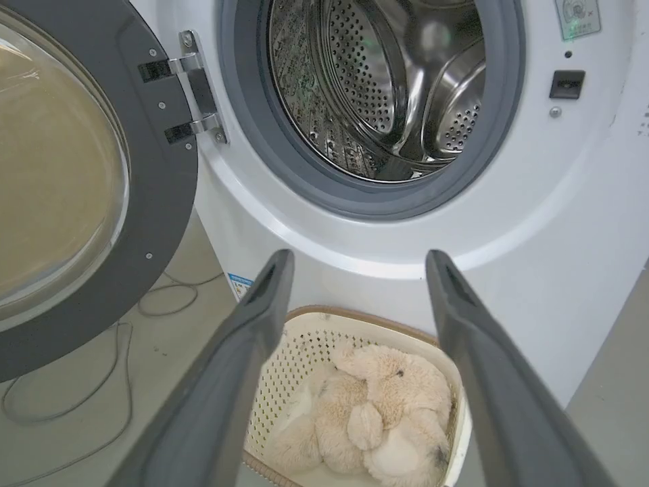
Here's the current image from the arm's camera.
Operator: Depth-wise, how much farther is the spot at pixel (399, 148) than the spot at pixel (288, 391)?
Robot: Around 20.7cm, I think.
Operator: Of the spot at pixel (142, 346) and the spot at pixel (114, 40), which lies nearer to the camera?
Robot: The spot at pixel (114, 40).
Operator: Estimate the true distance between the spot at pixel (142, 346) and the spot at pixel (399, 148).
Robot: Approximately 73.3cm.
